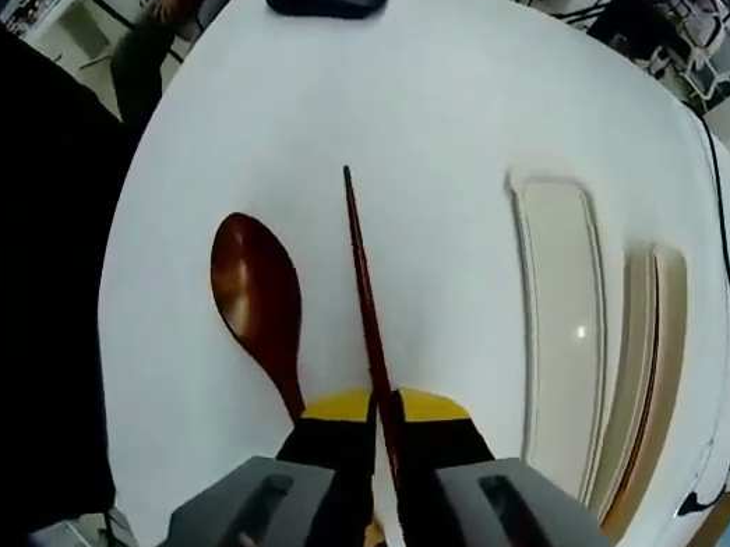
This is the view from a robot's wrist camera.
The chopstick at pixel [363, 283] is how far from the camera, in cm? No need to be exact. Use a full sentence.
The camera sees the chopstick at pixel [363, 283] at a depth of 13 cm.
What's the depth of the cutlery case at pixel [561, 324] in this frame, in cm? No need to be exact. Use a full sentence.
Along the camera's viewing axis, the cutlery case at pixel [561, 324] is 13 cm out.
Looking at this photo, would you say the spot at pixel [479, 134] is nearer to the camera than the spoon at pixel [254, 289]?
No
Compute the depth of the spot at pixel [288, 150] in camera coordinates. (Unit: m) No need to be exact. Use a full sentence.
The estimated depth of the spot at pixel [288, 150] from the camera is 0.14 m.
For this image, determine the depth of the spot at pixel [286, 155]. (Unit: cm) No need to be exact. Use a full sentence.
Looking through the camera, the spot at pixel [286, 155] is about 14 cm away.
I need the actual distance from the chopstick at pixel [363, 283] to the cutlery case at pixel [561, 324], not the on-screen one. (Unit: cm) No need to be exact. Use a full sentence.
The distance separating the chopstick at pixel [363, 283] and the cutlery case at pixel [561, 324] is roughly 11 cm.
